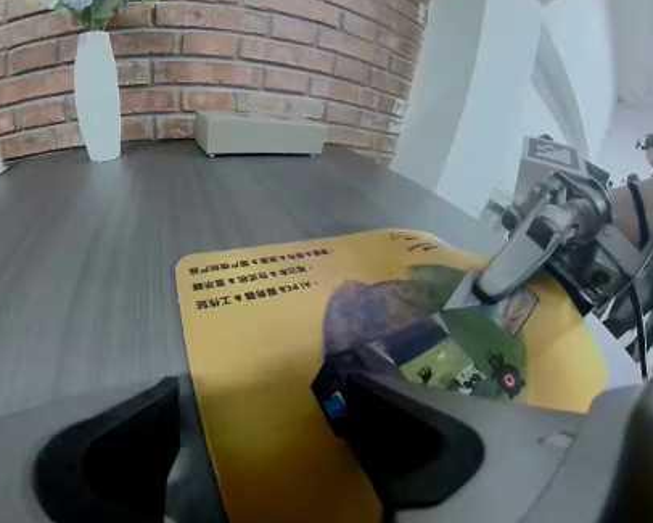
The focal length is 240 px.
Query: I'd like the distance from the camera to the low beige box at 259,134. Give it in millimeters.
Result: 394 millimeters
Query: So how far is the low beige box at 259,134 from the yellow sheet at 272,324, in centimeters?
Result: 37.9 centimeters
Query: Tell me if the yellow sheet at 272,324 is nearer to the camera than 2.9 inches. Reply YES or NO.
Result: NO
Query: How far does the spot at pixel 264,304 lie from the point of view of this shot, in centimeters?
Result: 14.7 centimeters
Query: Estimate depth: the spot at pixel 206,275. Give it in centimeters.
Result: 15.0 centimeters
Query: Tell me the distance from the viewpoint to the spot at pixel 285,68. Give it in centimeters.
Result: 47.3 centimeters
